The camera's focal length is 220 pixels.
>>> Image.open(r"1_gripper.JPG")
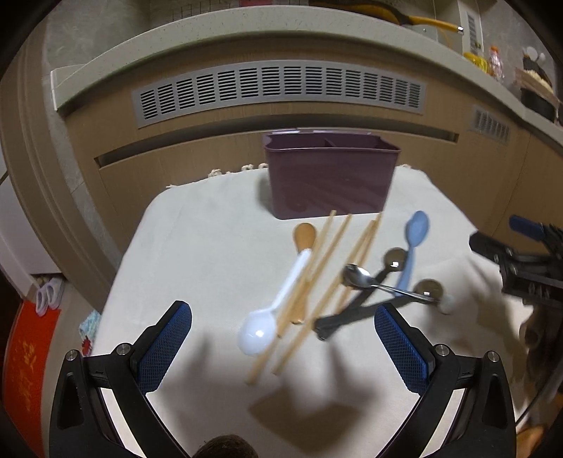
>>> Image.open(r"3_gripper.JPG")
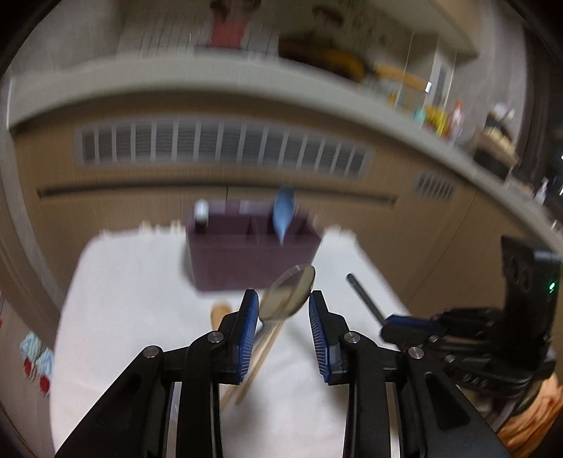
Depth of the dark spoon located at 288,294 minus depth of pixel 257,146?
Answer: -0.217 m
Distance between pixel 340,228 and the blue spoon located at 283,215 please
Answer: 0.241 m
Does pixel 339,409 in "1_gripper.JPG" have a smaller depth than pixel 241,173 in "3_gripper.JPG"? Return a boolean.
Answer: true
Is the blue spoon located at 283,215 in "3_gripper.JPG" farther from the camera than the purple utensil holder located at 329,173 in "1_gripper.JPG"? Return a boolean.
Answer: true
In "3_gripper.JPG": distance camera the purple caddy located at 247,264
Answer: 0.292 m
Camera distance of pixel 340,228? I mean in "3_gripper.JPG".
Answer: 0.534 m
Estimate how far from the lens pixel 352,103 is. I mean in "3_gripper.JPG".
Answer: 0.319 m
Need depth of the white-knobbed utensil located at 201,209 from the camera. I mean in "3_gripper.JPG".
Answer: 0.286 m
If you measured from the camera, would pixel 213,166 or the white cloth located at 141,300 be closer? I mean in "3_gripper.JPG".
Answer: the white cloth located at 141,300
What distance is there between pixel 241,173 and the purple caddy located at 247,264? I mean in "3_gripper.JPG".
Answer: 0.174 m
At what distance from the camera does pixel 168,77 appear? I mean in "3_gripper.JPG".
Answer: 0.211 m
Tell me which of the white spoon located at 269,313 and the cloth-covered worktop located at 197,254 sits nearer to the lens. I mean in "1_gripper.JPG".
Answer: the white spoon
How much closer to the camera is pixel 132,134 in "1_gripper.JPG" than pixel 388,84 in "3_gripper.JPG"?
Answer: 0.488 m
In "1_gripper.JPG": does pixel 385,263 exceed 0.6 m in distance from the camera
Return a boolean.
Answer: false
